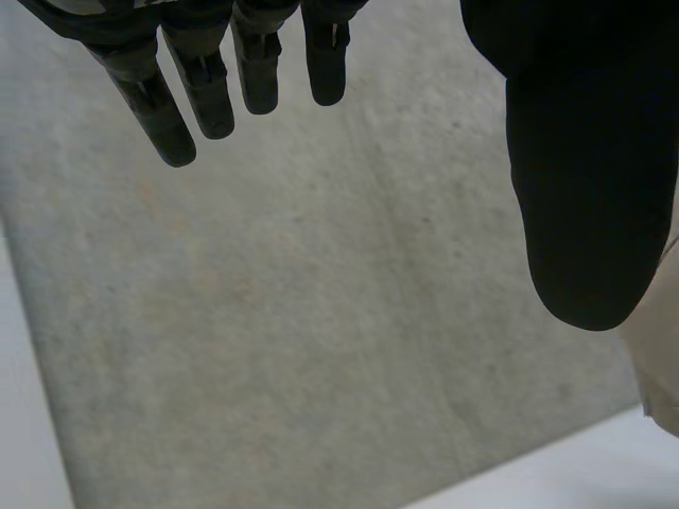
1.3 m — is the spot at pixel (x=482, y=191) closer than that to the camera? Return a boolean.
True

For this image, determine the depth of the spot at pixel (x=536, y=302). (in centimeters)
72.6

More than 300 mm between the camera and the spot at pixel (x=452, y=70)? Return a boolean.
True

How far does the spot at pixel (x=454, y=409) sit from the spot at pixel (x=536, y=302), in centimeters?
23.5

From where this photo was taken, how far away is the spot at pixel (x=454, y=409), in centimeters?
68.6

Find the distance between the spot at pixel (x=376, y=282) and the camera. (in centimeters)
69.3

